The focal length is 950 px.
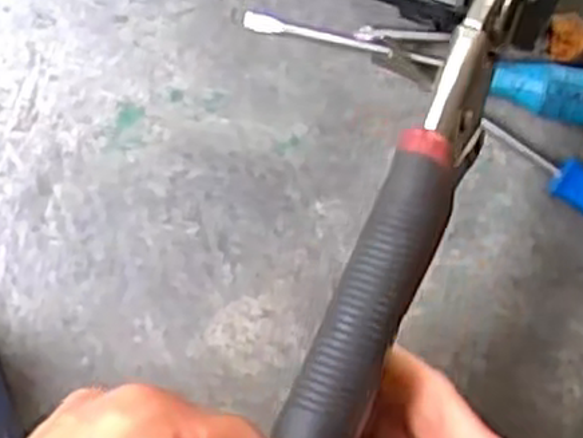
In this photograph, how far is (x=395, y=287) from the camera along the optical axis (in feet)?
1.066

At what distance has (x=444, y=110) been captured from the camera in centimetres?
32.7

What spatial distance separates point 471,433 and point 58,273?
221mm

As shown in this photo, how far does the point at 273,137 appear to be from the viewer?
0.462 metres

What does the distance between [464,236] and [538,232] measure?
0.036 m

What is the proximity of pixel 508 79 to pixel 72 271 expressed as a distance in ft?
0.738

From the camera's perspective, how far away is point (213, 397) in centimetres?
47.2

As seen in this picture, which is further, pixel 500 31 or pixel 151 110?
pixel 151 110

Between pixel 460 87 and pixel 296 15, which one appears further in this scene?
pixel 296 15

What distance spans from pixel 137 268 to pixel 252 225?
0.058 m

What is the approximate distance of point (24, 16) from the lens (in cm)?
46.2

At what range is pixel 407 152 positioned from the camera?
327mm

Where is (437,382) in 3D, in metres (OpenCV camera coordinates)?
(0.054, 0.060, 0.354)

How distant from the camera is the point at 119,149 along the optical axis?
0.463 m

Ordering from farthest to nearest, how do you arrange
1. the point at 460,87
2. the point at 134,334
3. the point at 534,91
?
the point at 134,334
the point at 534,91
the point at 460,87

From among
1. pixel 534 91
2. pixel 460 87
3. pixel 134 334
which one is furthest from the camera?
pixel 134 334

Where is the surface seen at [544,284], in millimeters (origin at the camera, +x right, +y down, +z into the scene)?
(123, 32, 457)

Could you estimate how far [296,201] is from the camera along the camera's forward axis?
0.464 metres

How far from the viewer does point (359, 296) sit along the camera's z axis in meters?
0.326

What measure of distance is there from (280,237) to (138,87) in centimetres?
9.9

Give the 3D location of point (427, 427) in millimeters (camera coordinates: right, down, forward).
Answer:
(50, 76, 351)

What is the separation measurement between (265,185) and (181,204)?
0.135ft
